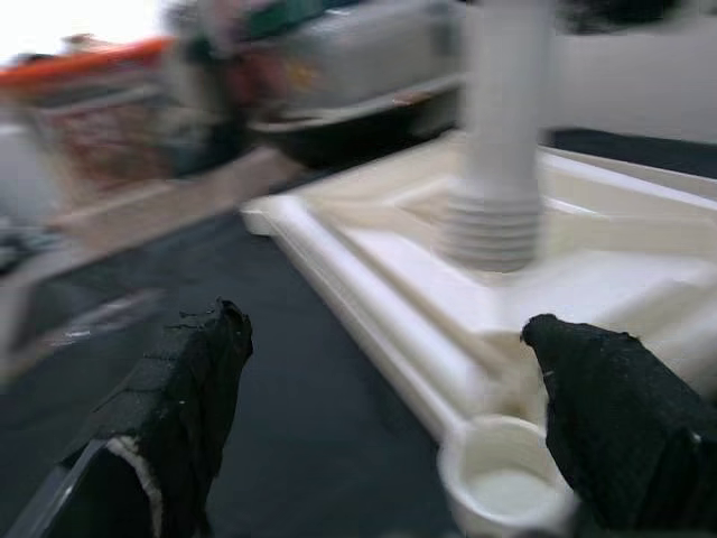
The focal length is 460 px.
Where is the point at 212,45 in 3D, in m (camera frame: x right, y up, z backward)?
(-0.330, 0.496, -0.999)

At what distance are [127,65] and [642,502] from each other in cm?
109.2

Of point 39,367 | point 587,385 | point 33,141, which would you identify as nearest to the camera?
point 587,385

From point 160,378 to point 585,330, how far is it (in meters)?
0.076

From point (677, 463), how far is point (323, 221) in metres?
0.466

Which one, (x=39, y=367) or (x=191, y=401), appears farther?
(x=39, y=367)

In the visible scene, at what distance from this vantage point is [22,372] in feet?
1.411

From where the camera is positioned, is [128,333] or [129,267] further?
[129,267]

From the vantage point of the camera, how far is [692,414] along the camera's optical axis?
6.2cm

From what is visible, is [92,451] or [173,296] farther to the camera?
[173,296]

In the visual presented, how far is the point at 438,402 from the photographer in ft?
0.895

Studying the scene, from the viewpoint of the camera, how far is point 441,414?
0.875 feet

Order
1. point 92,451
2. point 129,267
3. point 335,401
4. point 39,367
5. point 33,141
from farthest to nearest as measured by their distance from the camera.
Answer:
point 33,141 > point 129,267 > point 39,367 > point 335,401 > point 92,451

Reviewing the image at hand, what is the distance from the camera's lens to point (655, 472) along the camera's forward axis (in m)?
0.064

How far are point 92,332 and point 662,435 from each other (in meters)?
0.515

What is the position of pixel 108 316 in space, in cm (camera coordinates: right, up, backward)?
(-27.3, -4.9, -48.8)

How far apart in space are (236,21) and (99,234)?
0.522 metres

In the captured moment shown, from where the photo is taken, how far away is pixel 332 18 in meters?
0.711

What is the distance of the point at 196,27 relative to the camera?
0.969 meters

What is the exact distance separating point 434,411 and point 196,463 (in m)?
0.221

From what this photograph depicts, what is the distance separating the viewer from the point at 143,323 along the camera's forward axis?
18.09 inches

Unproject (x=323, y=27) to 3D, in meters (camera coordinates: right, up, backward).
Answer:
(-0.061, 0.380, -0.708)

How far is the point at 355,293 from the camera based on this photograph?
1.264ft
